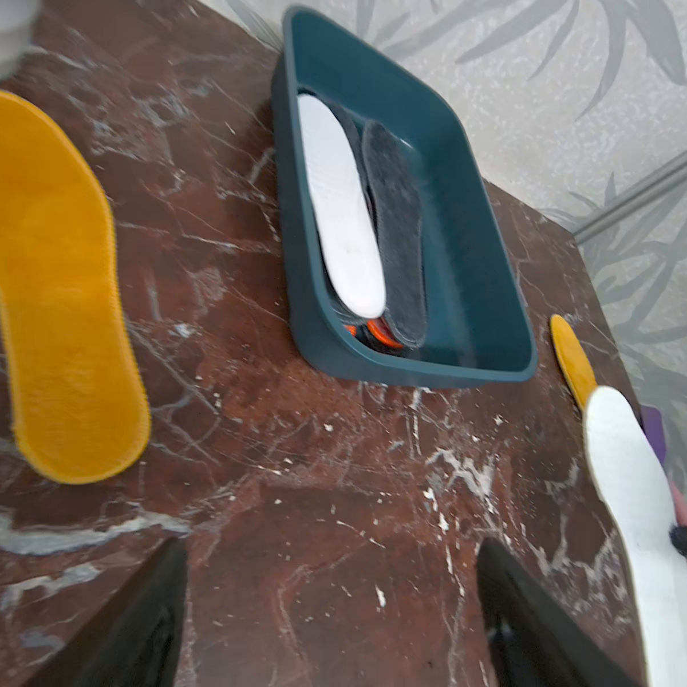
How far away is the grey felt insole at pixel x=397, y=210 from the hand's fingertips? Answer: 33.8 centimetres away.
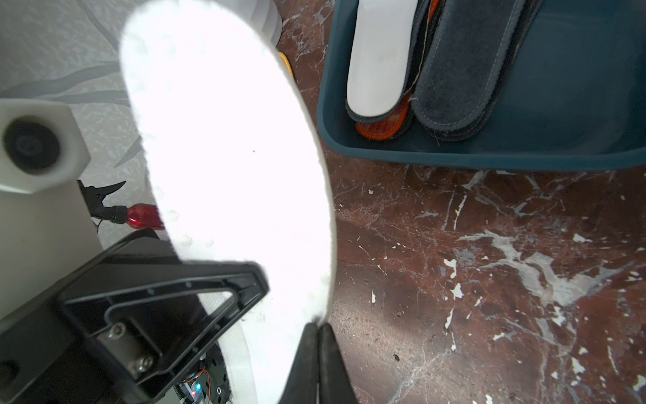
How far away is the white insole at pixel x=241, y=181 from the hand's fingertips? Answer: 6.6 centimetres away.
